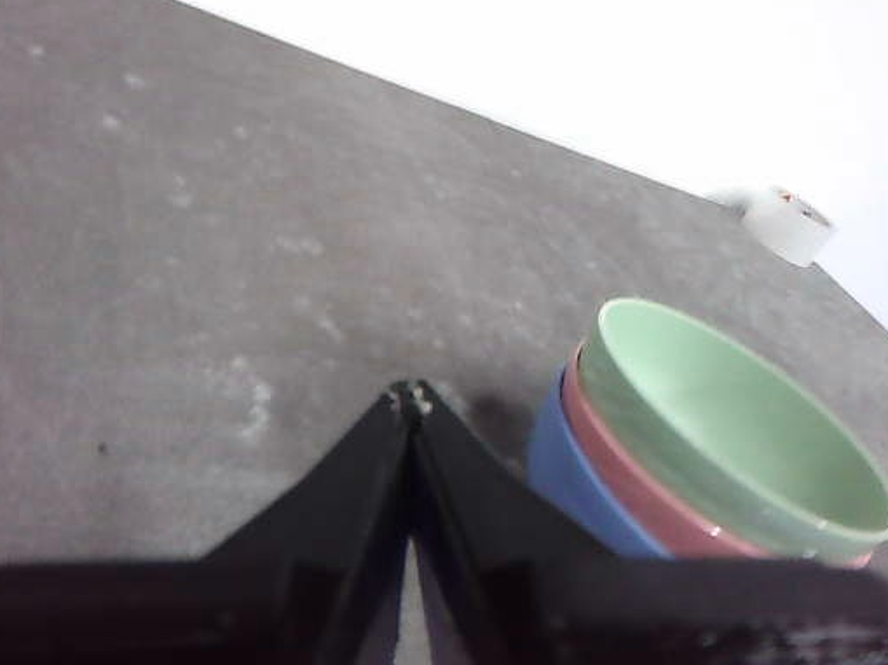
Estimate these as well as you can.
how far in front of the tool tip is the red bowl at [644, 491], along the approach Approx. 0.143 meters.
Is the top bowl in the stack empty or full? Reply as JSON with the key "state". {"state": "empty"}
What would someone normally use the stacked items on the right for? They are normally used for holding or serving food.
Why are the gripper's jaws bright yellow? The gripper's jaws aren't yellow; they are black.
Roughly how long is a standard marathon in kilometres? About 42 kilometres
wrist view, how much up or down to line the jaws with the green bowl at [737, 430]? Around 0.168 meters down, I think.
